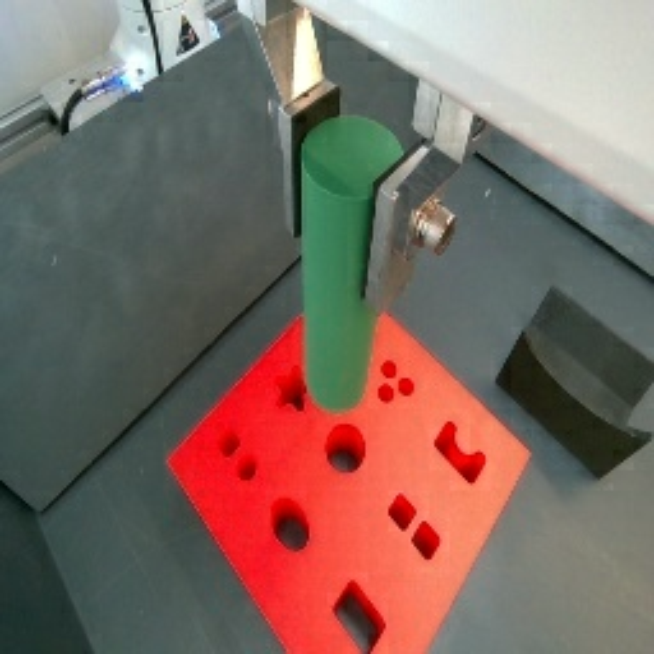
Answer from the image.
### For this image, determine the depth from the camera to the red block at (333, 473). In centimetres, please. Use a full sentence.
Measured from the camera, the red block at (333, 473) is 34.6 centimetres away.

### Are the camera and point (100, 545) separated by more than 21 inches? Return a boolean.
False

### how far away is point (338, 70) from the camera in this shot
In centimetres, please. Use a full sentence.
The camera is separated from point (338, 70) by 49.3 centimetres.

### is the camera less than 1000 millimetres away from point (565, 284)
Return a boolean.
True

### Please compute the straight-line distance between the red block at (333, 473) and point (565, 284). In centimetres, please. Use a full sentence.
Measured in 3D, the distance from the red block at (333, 473) to point (565, 284) is 35.6 centimetres.

